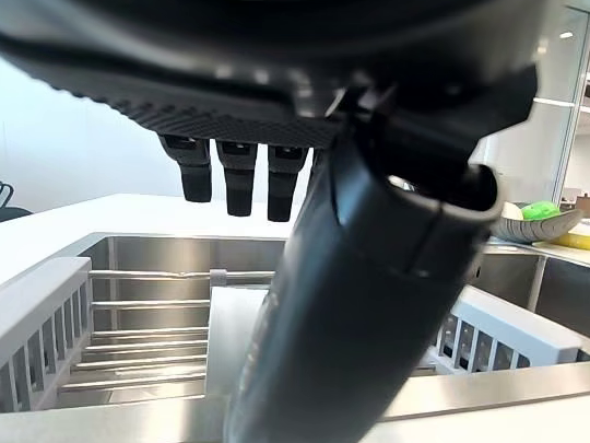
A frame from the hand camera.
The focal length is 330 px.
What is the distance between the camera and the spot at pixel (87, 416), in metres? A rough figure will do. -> 0.13 m.
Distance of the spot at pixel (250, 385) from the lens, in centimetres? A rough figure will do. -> 7 cm.
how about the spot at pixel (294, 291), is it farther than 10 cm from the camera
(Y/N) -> N.
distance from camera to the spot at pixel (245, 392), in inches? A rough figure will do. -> 3 in.
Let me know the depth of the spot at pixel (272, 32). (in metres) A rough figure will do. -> 0.05 m.
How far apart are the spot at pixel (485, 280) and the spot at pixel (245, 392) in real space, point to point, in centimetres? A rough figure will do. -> 57 cm.
